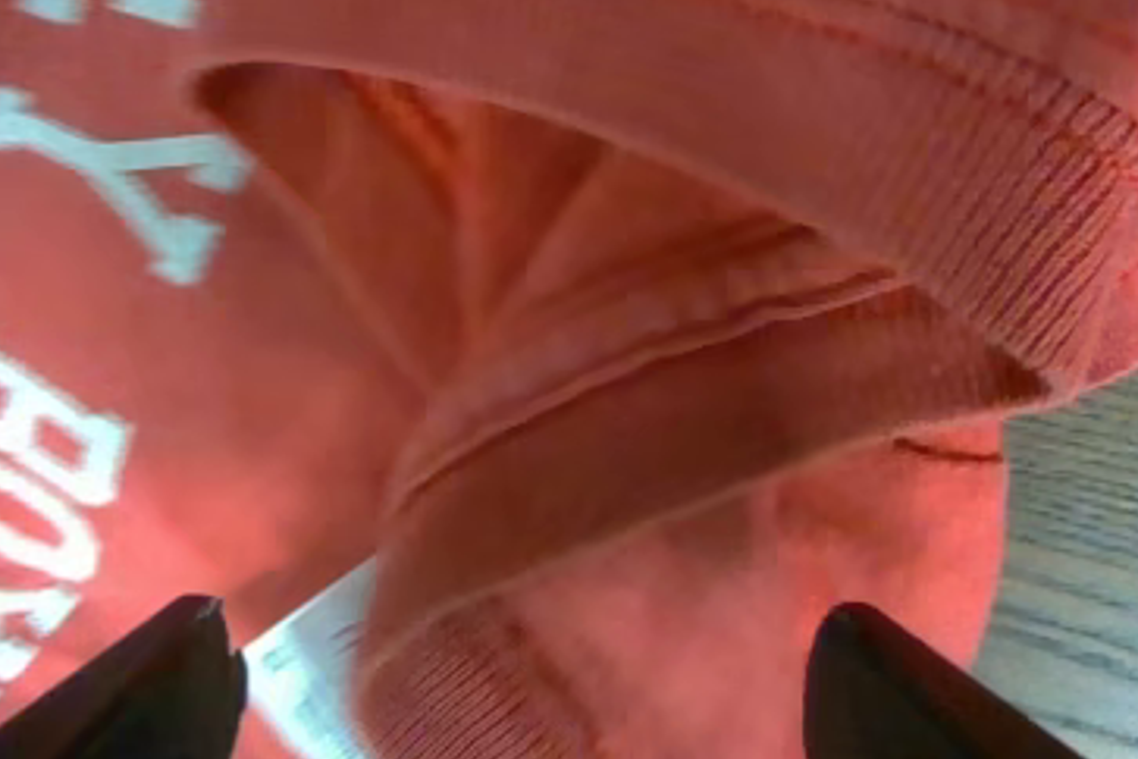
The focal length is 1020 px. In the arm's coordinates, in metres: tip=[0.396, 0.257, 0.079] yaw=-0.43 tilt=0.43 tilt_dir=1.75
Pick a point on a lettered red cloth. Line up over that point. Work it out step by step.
Lettered red cloth: at (509, 239)
Spot straight below the gripper: (559, 580)
Error right in the image ≈ -0.005 m
Error up in the image ≈ 0.037 m
Image right, in the arm's axes = (cos(yaw), sin(yaw)) = (cos(-0.43), sin(-0.43)) = (0.909, -0.417)
Image up, in the arm's axes = (-sin(yaw), cos(yaw)) = (0.417, 0.909)
Move = error right × image right + error up × image up = -0.005 × (0.909, -0.417) + 0.037 × (0.417, 0.909) = (0.011, 0.036) m
New position = tip + move = (0.396, 0.257) + (0.011, 0.036) = (0.407, 0.293) m
Length of the move = √(0.011² + 0.036²) = 0.038 m
Lined up before moving (within 0.02 m)? 0.038 ≥ 0.02, so no
